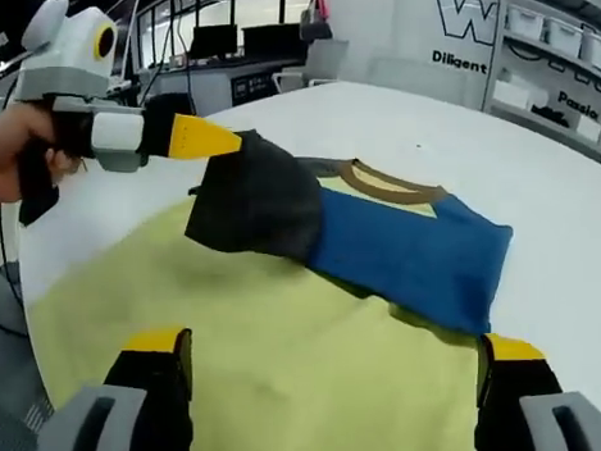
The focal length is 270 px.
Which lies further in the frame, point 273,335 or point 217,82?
point 217,82

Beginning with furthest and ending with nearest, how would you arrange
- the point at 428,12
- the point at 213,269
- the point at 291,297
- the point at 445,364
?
the point at 428,12 → the point at 213,269 → the point at 291,297 → the point at 445,364

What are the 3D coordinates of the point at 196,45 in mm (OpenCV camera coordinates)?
(-1115, -1794, 2161)

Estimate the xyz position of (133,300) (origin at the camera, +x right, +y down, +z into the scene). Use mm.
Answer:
(-139, 63, 188)

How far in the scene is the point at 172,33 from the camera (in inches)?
155.38

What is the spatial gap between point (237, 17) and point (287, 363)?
4.621 meters

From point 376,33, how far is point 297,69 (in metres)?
0.809

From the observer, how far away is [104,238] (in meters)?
0.251

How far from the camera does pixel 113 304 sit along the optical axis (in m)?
0.183

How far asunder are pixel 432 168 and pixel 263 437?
395 mm

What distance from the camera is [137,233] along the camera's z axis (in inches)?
9.90

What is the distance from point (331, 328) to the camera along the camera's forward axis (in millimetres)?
173

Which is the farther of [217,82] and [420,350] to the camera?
[217,82]

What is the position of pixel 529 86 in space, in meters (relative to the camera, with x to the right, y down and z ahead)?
(1.751, -1.076, 1.316)

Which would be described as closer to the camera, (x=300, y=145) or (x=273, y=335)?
(x=273, y=335)

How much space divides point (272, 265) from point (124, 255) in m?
0.152

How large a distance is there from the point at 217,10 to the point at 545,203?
16.387 feet

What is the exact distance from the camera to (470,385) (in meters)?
0.128

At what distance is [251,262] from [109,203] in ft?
0.818

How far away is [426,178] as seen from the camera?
0.342 m

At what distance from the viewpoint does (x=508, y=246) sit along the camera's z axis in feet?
0.677

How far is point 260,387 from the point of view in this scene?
0.142m

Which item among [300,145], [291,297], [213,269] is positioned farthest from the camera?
[300,145]
